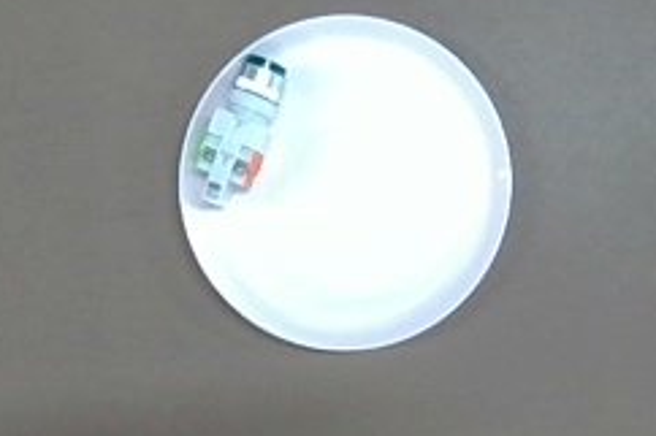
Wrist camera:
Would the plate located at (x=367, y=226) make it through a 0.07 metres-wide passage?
No.
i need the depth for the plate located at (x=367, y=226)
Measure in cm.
About 59.8 centimetres.
